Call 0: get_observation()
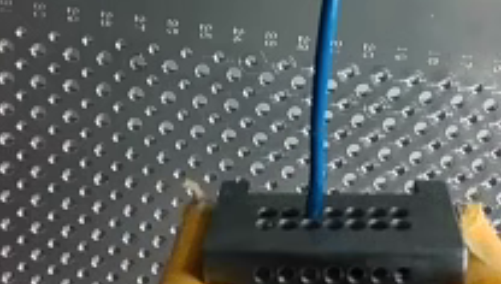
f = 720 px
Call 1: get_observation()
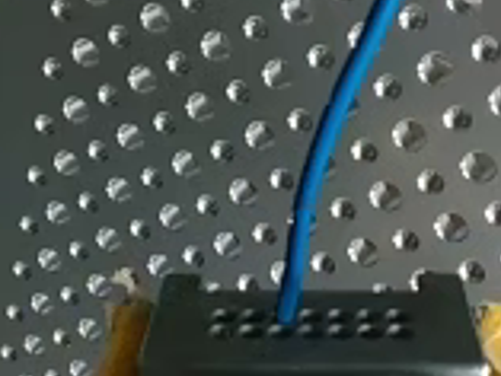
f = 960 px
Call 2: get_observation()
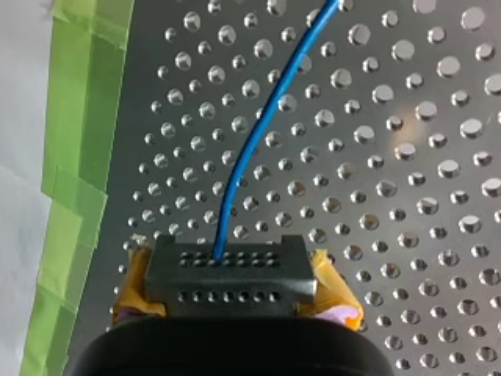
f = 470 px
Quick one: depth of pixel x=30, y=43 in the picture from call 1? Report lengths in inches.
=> Its depth is about 11.7 in.
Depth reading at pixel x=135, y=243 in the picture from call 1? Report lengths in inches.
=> 12.3 in from the camera.
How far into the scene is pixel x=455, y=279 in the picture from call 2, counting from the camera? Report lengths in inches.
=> Roughly 9.4 in from the viewpoint.
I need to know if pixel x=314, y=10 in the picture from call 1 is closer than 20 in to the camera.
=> yes
